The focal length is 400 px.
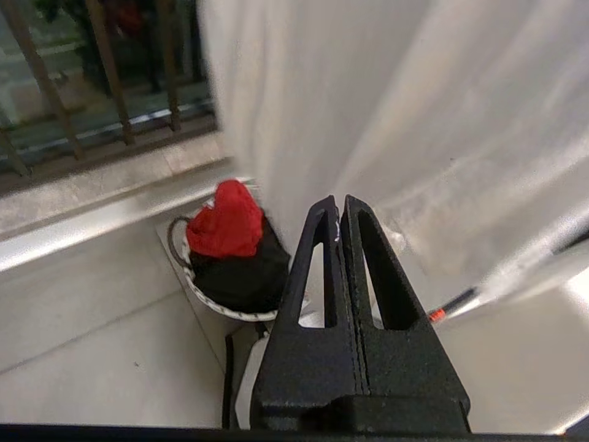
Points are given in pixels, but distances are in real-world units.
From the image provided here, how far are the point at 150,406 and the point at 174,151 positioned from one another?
0.679 meters

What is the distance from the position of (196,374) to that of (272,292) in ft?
1.199

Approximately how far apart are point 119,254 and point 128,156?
318 millimetres

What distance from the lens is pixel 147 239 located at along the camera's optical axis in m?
1.249

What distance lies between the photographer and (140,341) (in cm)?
110.9

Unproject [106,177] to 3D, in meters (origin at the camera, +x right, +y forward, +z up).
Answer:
(-0.487, 1.052, 0.112)

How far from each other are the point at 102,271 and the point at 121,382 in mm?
324

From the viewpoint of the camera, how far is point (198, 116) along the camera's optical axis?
3.711ft

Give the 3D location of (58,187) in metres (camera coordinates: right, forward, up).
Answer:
(-0.590, 1.015, 0.083)

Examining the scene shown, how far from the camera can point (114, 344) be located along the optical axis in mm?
1091

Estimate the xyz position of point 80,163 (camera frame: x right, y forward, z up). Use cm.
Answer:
(-53.8, 102.2, 14.4)

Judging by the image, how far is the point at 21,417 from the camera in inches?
37.84

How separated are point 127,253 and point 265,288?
514 millimetres

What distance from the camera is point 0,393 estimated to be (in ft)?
3.253

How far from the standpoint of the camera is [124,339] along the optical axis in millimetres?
1103

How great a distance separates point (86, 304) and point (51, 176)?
36.6 centimetres

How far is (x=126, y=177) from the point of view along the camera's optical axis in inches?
41.82

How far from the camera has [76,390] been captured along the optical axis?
1.025 m
